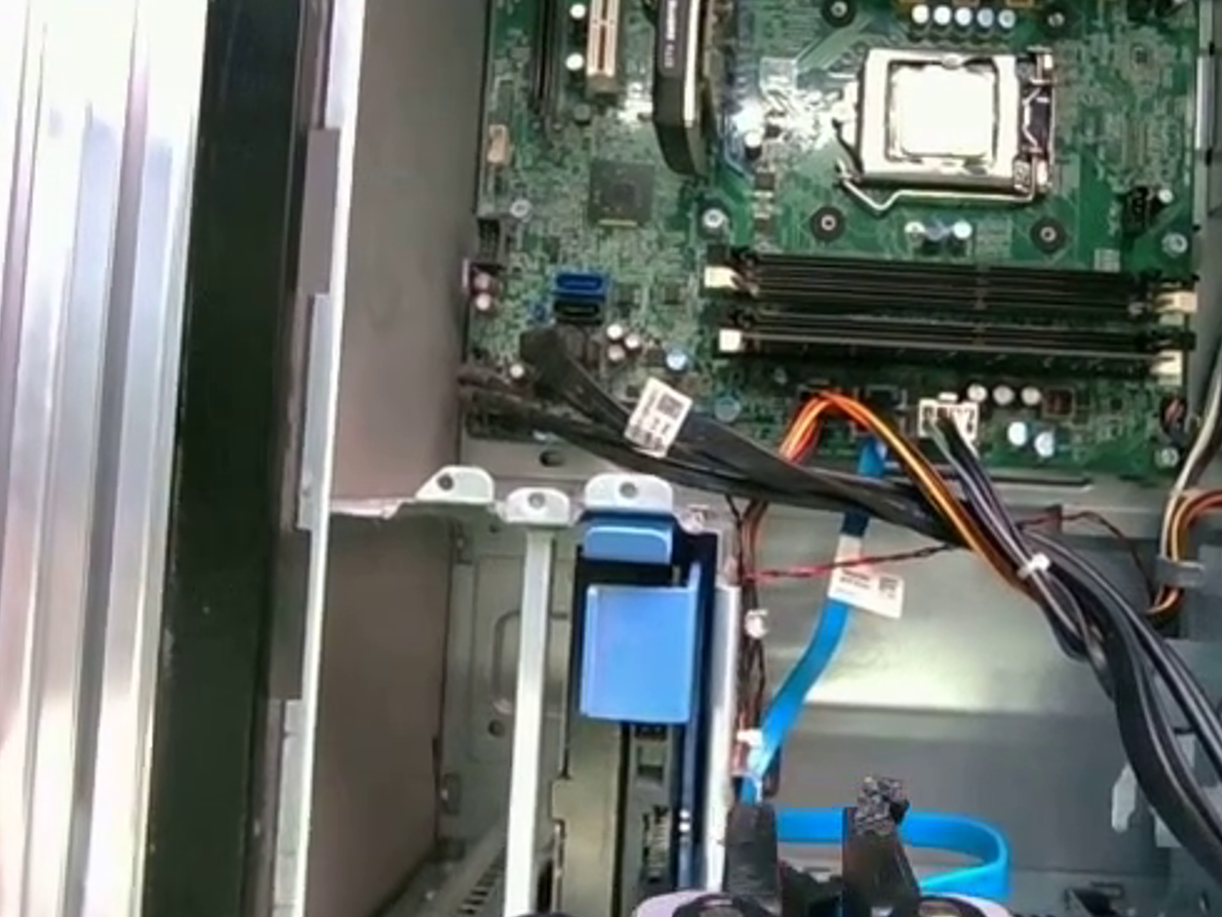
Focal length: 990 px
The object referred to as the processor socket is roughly 3 inches long.
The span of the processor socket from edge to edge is 2 inches.
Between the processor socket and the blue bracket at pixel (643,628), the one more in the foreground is the blue bracket.
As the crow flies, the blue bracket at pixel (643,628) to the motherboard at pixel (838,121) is 8 inches.
